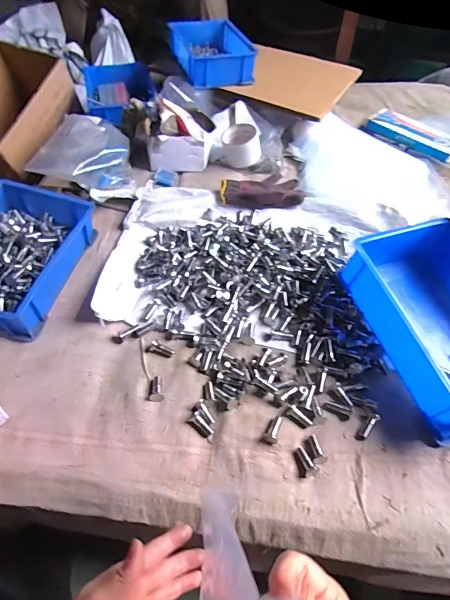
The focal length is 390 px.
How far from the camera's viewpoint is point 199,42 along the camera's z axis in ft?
3.618

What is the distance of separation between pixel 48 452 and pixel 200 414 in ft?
0.648

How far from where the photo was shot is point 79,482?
0.474 m

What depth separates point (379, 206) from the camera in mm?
800

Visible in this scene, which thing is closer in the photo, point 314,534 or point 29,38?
point 314,534

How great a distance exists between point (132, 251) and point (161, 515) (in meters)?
0.451

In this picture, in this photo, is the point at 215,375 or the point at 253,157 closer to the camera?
the point at 215,375

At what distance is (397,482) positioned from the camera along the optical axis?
1.604 feet

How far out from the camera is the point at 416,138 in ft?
3.254

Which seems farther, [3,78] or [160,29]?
[160,29]

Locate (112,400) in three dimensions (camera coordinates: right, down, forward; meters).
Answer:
(-0.157, 0.141, 0.548)

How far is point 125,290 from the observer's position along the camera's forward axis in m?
0.669

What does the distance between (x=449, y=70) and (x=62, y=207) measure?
1.277m

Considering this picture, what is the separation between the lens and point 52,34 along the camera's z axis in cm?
129.6

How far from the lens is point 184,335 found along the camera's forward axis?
60.8 centimetres

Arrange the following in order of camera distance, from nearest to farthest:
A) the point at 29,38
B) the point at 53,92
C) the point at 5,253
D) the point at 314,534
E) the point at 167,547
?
the point at 167,547 → the point at 314,534 → the point at 5,253 → the point at 53,92 → the point at 29,38

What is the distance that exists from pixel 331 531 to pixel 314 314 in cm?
30.0

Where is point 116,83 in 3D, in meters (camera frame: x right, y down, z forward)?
(-0.325, -0.648, 1.171)

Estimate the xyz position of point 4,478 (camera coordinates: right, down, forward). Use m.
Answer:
(-0.269, 0.217, 0.476)

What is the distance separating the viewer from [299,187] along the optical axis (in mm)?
867

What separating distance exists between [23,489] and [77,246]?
37.9 centimetres

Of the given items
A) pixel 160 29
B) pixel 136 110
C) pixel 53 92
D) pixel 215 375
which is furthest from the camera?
pixel 160 29

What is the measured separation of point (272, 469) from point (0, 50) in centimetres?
124.7
